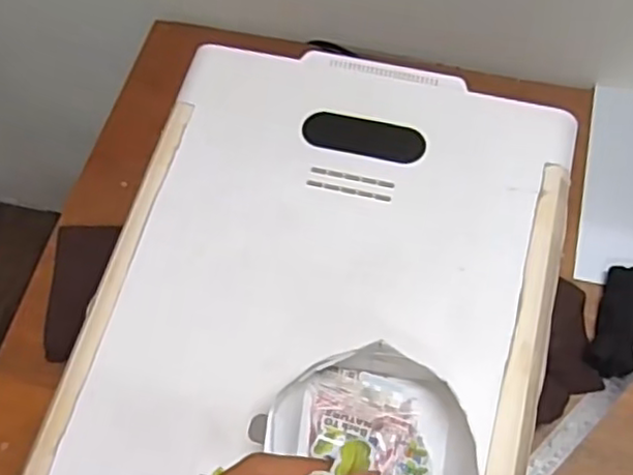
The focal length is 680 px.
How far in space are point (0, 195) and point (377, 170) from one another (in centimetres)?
156.0

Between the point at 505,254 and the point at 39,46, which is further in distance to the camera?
the point at 39,46

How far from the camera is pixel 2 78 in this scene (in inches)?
74.48

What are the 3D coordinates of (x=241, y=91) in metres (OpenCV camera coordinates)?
(-0.076, -0.147, 0.724)

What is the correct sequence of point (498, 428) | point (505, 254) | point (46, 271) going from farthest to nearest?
1. point (46, 271)
2. point (505, 254)
3. point (498, 428)

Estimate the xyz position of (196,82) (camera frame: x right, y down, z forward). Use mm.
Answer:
(-125, -159, 741)

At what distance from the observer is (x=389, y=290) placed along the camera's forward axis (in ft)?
2.066

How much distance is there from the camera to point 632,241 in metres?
1.003

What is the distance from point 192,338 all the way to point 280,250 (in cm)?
11.6

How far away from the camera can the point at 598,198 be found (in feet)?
3.372

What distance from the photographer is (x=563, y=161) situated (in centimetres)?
66.9

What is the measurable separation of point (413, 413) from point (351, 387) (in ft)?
0.183

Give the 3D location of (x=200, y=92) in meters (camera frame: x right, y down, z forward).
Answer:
(-0.119, -0.147, 0.732)

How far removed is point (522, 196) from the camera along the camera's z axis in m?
0.645

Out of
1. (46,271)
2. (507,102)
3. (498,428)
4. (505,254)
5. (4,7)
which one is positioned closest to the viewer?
(498,428)

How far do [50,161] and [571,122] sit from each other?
1647 millimetres

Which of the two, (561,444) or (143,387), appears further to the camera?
(561,444)

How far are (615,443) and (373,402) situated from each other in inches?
12.28

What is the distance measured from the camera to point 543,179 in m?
0.655

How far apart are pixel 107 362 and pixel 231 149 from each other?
0.239 metres

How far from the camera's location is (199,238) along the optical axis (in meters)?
0.653

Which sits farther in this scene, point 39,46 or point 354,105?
point 39,46

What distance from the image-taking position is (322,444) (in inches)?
21.25
